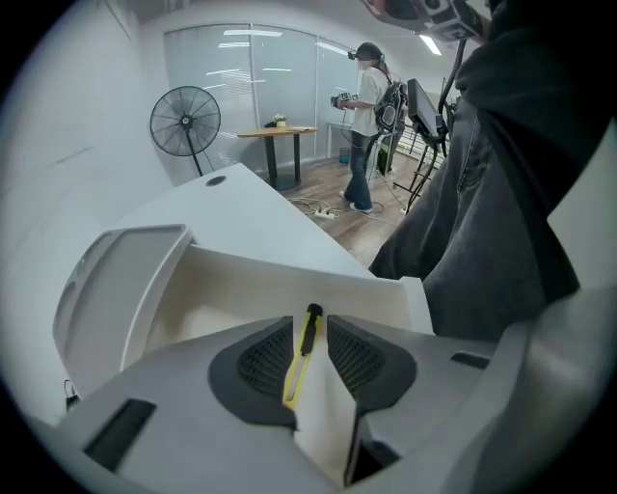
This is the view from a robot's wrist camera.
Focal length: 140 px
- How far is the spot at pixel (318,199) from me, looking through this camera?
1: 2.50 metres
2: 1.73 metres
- 2
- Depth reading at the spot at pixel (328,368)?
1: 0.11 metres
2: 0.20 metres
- 1
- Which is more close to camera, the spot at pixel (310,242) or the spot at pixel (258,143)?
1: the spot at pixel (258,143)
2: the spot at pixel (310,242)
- 2
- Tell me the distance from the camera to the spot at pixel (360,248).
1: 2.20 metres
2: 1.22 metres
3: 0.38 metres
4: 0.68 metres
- 2
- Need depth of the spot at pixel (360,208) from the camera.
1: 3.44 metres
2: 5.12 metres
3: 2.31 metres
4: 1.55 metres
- 4
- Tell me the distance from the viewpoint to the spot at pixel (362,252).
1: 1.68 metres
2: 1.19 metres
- 2
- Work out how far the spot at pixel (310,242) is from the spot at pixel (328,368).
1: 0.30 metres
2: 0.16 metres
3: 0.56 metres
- 2
